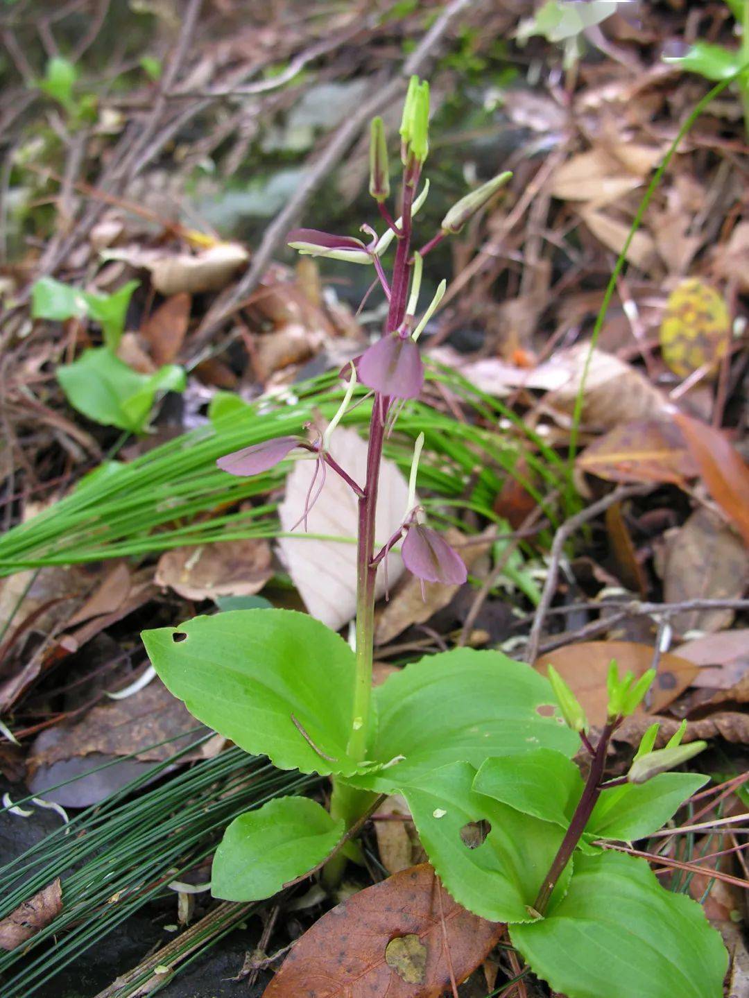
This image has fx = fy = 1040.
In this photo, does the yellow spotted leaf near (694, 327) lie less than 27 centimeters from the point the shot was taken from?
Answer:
Nope
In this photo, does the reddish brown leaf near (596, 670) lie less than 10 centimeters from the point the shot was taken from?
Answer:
Nope
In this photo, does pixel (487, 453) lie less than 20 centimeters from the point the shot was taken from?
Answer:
Nope
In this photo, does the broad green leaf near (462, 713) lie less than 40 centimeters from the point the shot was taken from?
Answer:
Yep
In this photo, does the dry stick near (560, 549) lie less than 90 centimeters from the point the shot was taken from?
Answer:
Yep
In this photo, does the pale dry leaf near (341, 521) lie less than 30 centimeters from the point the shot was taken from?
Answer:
Nope
